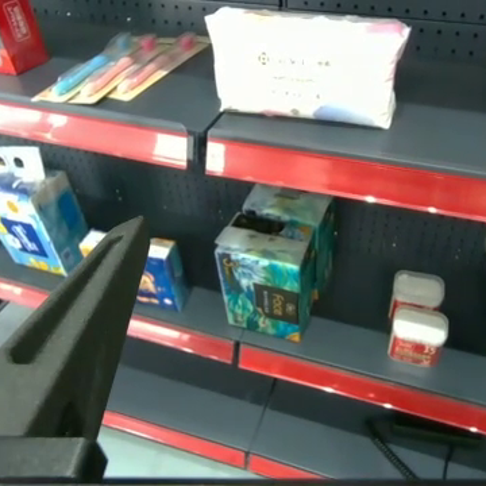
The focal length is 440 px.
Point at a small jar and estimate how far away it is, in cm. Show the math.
Pixel: (420, 326)
Edge pixels: (413, 364), (423, 309)
Span in the image = sqrt((423 - 413)^2 + (364 - 309)^2) = 56 px
Real span: about 9.1 cm
Distance = focal length * real span / span in the image = 440 * 9.1 / 56 = 71.5 cm
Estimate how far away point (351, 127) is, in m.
0.483
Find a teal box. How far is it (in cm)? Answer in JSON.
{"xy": [31, 208], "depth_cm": 71.7}
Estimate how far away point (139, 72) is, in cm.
56.7
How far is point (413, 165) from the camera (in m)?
0.427
